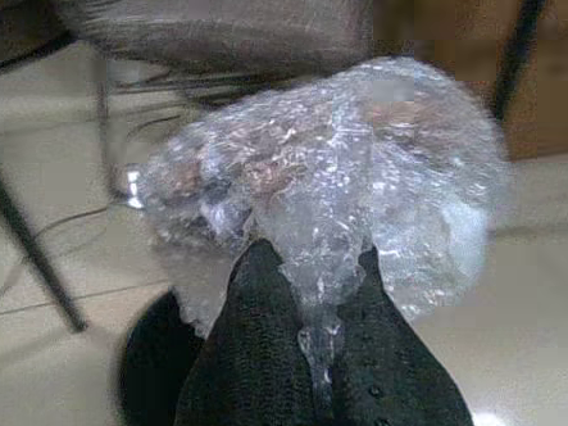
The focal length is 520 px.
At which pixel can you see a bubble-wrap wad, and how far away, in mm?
(334, 194), 93 mm

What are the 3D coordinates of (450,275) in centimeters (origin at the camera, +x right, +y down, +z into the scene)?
(3.8, 1.4, 12.1)

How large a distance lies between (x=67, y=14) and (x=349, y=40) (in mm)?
411

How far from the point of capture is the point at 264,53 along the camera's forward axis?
27.89 inches

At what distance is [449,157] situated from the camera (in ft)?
0.410

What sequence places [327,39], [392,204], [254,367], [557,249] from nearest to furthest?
[254,367]
[392,204]
[327,39]
[557,249]

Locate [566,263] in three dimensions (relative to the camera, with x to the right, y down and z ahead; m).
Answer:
(0.486, 0.088, 0.927)

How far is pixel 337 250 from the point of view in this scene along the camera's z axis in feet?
0.262

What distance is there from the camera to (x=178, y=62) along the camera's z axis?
0.763 metres

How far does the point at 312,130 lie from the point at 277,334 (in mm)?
58

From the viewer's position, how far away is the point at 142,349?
59.0 centimetres

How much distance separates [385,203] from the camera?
10.8 cm

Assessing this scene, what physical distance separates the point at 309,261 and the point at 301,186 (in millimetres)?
20

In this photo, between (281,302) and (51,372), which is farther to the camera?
(51,372)

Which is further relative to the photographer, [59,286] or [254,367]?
[59,286]

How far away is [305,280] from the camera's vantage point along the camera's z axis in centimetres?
7.5

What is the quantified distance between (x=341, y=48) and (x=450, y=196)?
0.597 metres

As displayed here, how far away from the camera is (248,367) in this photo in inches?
2.42
